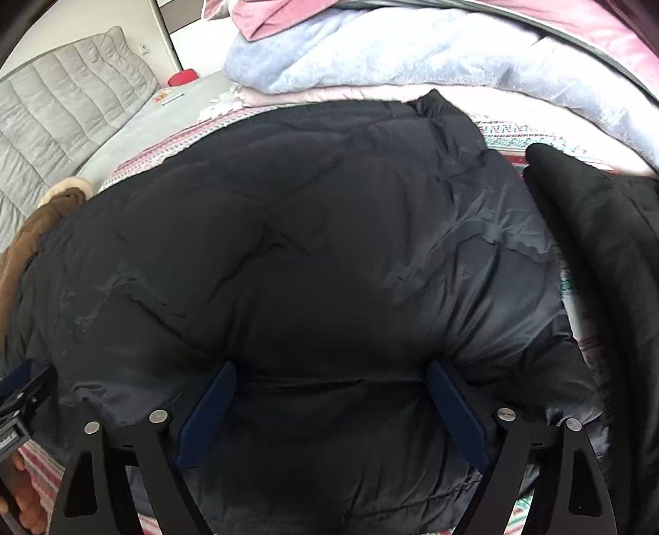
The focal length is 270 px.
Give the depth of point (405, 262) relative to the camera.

10.4 cm

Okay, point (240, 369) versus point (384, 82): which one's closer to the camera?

point (240, 369)

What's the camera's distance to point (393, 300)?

10.3 cm

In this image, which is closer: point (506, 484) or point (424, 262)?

point (506, 484)

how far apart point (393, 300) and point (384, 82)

31.2 cm

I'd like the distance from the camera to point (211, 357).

10.8 cm

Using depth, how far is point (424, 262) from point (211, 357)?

10.3 cm

